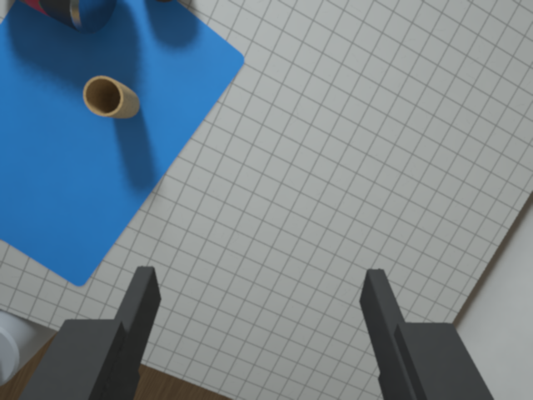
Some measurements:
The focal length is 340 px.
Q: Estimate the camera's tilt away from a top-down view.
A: 10 degrees
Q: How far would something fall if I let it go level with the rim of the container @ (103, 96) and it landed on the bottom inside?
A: 0.054 m
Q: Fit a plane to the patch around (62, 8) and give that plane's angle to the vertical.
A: 41 degrees
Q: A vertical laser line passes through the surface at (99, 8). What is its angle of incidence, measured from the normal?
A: 90 degrees
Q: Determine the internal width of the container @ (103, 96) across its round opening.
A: 0.031 m
